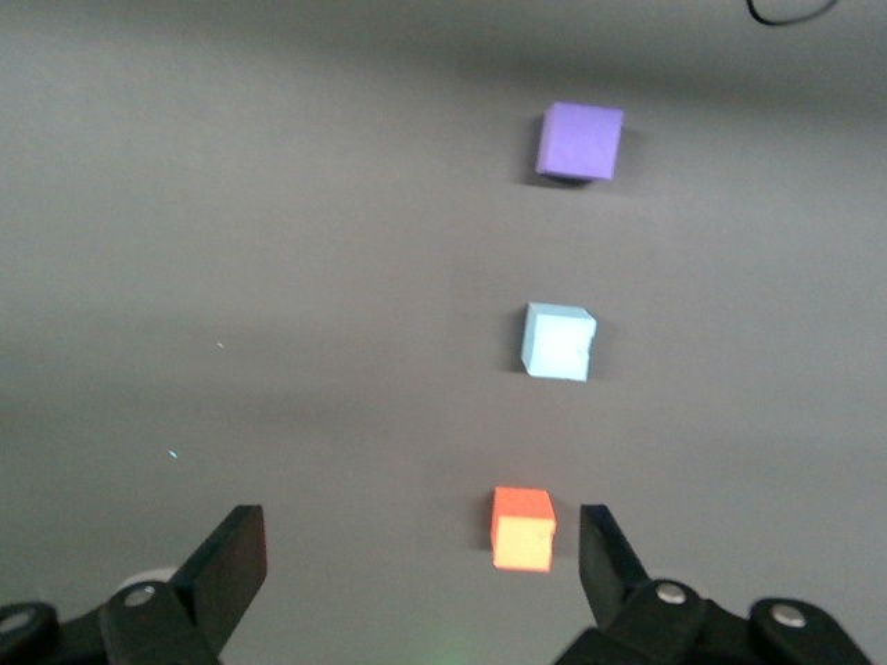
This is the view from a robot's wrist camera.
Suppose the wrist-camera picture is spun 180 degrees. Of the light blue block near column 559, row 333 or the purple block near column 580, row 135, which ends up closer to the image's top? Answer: the light blue block
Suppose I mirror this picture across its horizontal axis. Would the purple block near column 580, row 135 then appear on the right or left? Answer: right
